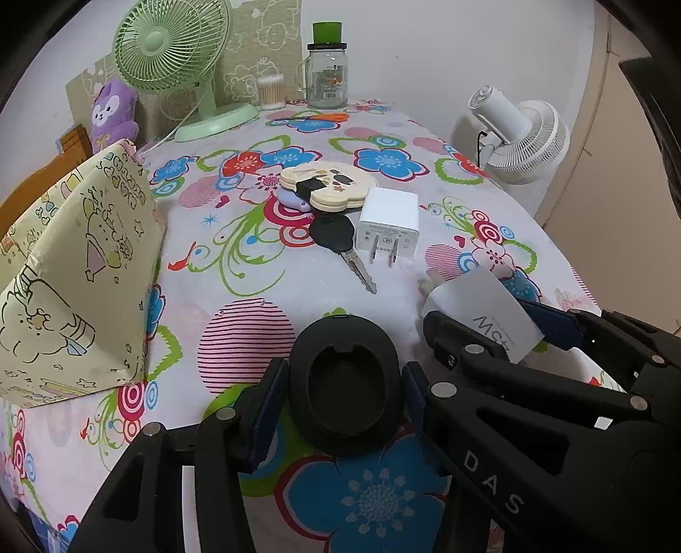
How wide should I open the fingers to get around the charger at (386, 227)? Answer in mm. 38 millimeters.
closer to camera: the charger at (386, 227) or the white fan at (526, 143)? The charger.
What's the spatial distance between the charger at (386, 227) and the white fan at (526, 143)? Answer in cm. 61.3 centimeters.
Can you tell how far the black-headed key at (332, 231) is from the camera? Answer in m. 0.179 meters.
